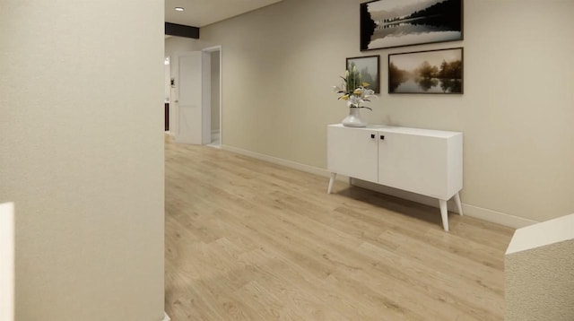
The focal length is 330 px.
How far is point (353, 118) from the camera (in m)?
3.373
